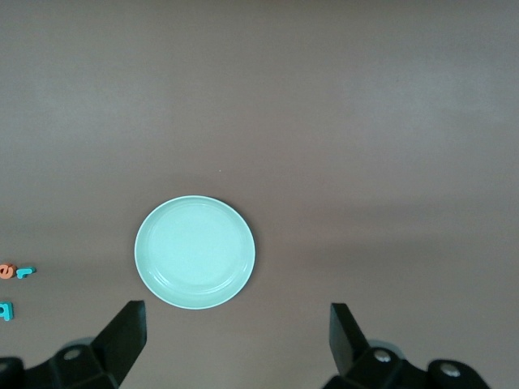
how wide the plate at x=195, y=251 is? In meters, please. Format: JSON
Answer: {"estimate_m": 0.20}
